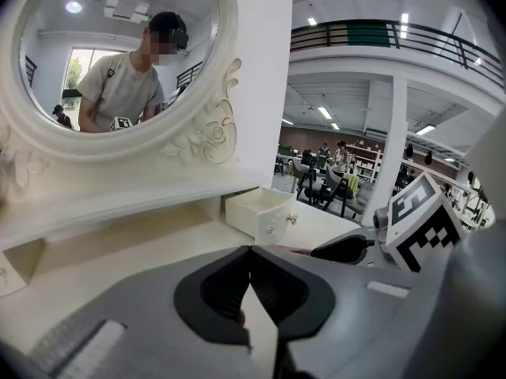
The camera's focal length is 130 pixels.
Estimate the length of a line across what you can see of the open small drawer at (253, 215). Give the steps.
Real span ≈ 15.0 cm
Edges: (225, 215), (296, 215)
Span in the image = 296 - 225 = 71 px
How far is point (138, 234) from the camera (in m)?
0.203
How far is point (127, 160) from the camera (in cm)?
20.2
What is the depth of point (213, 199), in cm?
27.4
